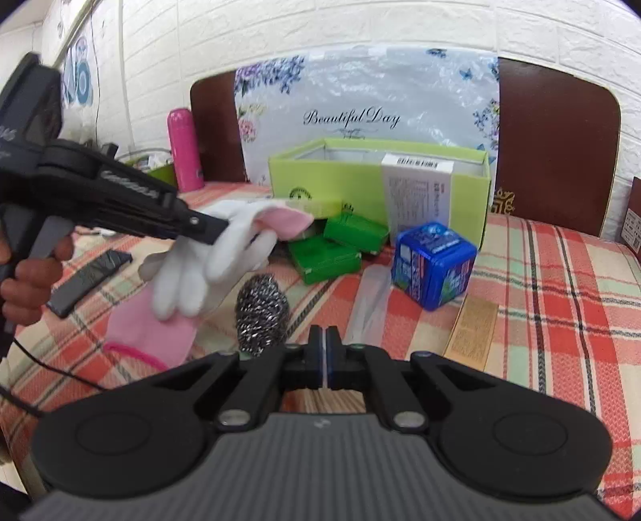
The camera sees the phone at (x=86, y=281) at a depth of 12.1 inches.
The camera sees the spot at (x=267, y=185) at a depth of 23.8 inches.
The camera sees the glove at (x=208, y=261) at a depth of 7.0 inches.
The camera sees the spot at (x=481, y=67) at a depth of 12.3 inches.
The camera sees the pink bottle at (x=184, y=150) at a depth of 22.9 inches.
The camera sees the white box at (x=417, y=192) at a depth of 10.2 inches.
